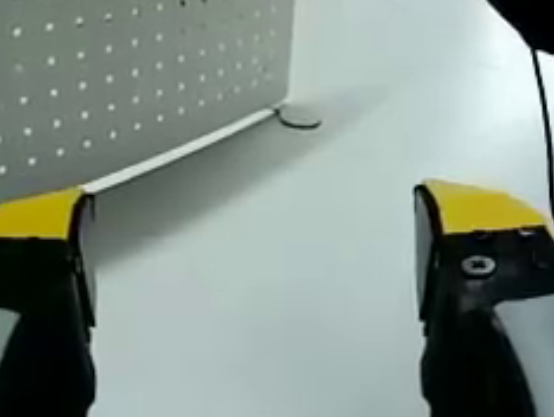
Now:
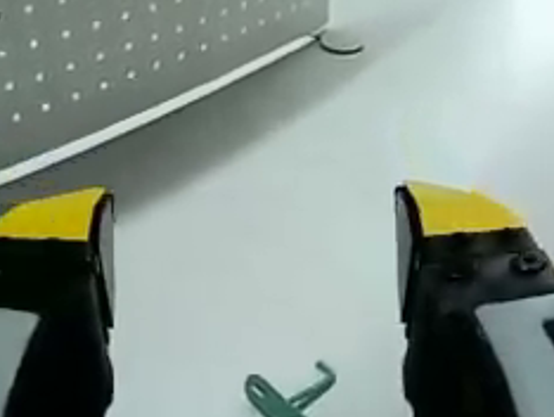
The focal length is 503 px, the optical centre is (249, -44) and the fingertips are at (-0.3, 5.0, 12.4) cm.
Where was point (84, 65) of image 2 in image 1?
[41, 131]
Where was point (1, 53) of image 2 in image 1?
out of view
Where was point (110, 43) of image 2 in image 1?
[67, 111]
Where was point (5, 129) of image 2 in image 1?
out of view
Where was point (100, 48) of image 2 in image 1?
[57, 115]
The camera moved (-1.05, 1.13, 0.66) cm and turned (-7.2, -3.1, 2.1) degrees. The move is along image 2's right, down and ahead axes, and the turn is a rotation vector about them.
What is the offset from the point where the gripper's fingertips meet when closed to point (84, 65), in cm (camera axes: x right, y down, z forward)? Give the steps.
In image 1: (41, 131)
Lens distortion: too large to triangulate
Depth by eye: about 35.2 cm
Right of the camera: about -12.2 cm
Down from the camera: about 8.0 cm
Offset = (right, down, depth) - fingertips = (-12.2, 8.0, 35.2) - (-0.3, 5.0, 12.4) = (-11.9, 3.0, 22.8) cm
If I closed now, would that point be between the fingertips? no
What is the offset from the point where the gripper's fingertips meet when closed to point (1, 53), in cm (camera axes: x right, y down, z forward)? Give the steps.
In image 1: out of view, so can't triangulate
Depth by eye: about 30.2 cm
Right of the camera: about -16.6 cm
Down from the camera: about 6.4 cm
Offset = (right, down, depth) - fingertips = (-16.6, 6.4, 30.2) - (-0.3, 5.0, 12.4) = (-16.3, 1.4, 17.8) cm
If I closed now, would that point be between the fingertips? no
